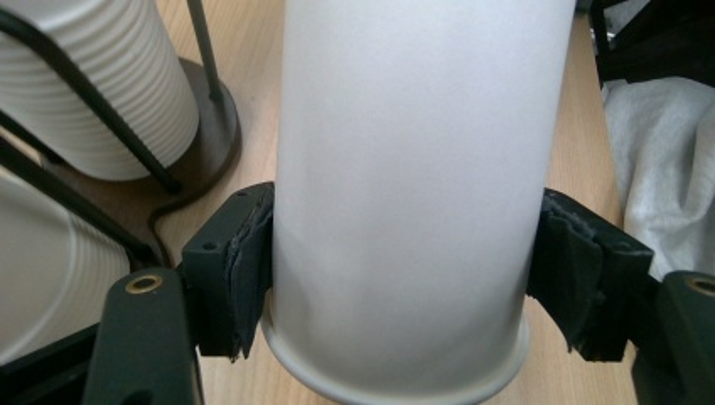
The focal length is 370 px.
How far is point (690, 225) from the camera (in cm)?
21.8
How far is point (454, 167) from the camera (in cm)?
6.4
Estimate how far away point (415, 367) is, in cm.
7.2
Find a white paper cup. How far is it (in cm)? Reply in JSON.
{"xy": [424, 80], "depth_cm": 6.0}
